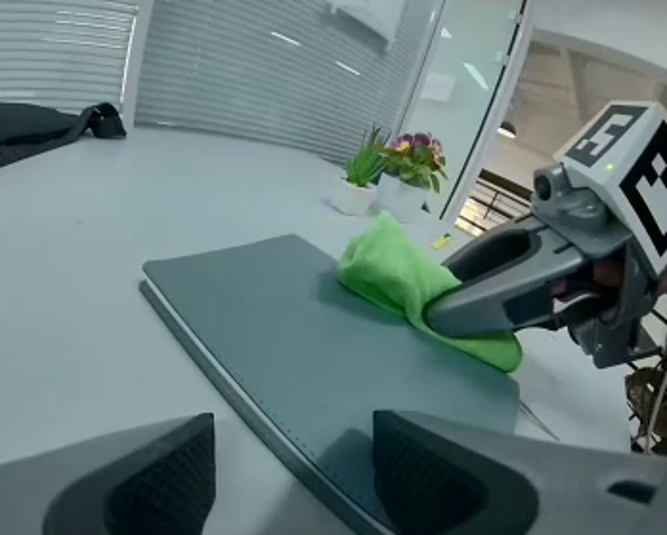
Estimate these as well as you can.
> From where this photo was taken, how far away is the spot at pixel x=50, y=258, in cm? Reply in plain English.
That's 13.6 centimeters.
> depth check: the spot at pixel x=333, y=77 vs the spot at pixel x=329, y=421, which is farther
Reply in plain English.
Probably the spot at pixel x=333, y=77.
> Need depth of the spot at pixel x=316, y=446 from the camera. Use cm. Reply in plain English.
I'd say 9.8 centimeters.
